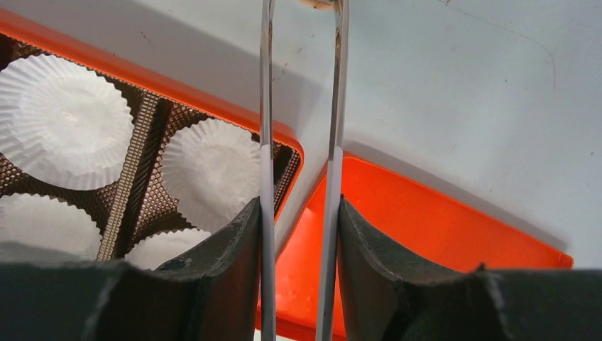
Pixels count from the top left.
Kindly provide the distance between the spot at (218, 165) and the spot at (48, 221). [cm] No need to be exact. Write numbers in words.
fourteen centimetres

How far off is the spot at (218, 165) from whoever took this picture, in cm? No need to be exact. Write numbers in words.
twenty-five centimetres

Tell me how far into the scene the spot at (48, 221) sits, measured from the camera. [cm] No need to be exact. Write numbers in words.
twenty-four centimetres

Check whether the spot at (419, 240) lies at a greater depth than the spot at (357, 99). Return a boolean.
true

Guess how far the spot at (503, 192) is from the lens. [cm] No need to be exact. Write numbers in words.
thirty-two centimetres

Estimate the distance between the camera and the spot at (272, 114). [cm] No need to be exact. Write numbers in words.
twenty-five centimetres

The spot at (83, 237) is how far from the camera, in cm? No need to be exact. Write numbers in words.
twenty-five centimetres

